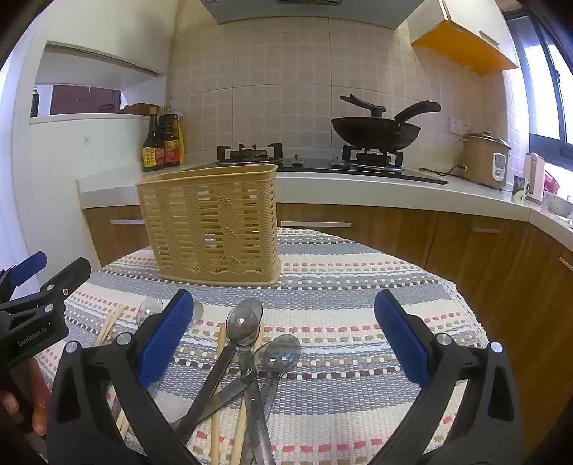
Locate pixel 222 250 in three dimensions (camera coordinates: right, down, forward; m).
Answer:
(-0.078, 0.022, 0.262)

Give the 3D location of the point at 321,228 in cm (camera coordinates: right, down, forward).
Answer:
(7.3, -0.9, 45.0)

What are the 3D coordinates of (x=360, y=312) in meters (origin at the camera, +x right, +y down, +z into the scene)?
(0.085, 0.092, 0.229)

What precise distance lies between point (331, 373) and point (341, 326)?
0.199 ft

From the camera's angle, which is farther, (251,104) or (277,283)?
(251,104)

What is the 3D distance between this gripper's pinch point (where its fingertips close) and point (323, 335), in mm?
107

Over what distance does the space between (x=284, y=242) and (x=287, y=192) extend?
9.8cm

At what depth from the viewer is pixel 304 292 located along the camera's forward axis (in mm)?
268

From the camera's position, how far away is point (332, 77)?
2.618 feet

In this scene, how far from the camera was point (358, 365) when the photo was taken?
0.545 feet

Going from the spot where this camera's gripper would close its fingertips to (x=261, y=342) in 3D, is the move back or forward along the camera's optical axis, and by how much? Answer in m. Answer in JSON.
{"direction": "forward", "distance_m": 0.069}

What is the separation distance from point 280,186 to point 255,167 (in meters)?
0.134

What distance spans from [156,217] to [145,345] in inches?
9.06

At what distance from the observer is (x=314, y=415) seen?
12.5 centimetres

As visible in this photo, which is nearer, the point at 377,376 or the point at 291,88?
the point at 377,376

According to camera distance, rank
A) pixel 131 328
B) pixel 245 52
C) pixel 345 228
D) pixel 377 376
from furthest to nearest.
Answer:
pixel 245 52 > pixel 345 228 > pixel 131 328 > pixel 377 376

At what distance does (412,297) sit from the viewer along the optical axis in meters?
0.241

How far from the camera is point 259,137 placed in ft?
3.043

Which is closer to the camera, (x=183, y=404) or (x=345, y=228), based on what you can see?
(x=183, y=404)

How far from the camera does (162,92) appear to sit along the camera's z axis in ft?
2.653

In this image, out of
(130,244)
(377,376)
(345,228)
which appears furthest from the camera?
(130,244)

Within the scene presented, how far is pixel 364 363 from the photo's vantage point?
0.548ft

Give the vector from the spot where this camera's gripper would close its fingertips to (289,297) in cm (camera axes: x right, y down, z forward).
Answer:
(0.4, 4.2, 13.1)

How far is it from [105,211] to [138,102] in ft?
2.553

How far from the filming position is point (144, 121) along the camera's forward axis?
721mm

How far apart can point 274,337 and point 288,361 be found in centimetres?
3.3

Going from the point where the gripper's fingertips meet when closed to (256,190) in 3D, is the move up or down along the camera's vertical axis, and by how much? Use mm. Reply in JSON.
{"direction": "up", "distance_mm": 81}
